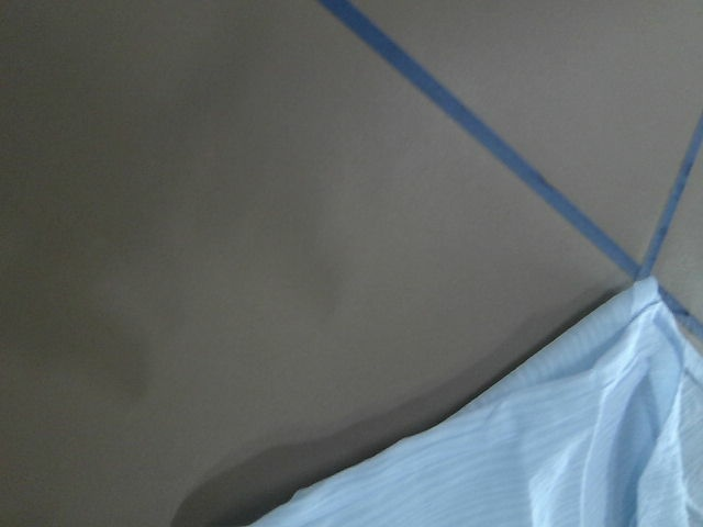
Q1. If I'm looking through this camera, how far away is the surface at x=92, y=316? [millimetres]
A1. 175 mm.

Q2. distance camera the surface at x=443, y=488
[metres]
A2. 0.238 m.

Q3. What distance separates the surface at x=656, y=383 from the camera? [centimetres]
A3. 29.9 cm.

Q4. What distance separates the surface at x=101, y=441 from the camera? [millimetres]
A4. 177 mm.

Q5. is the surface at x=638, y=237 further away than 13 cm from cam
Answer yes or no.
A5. Yes.

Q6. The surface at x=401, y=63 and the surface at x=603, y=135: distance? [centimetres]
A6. 12.8 cm.

